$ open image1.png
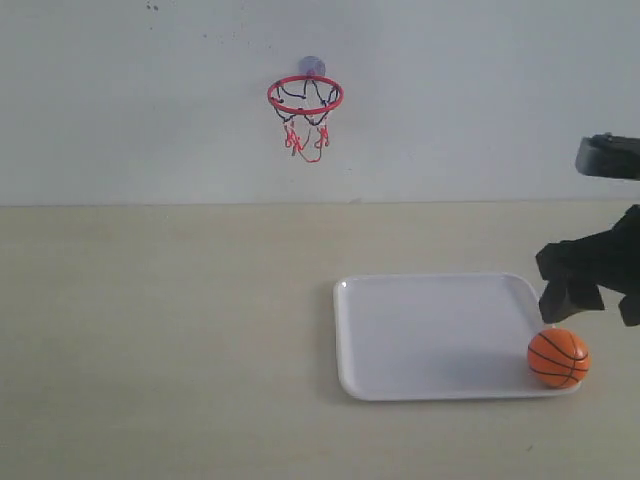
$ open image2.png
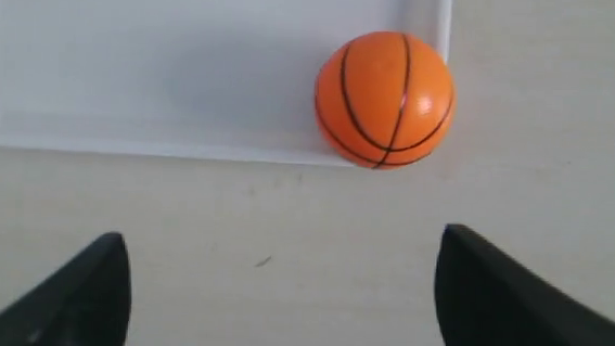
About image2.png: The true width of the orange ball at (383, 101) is 56 mm.
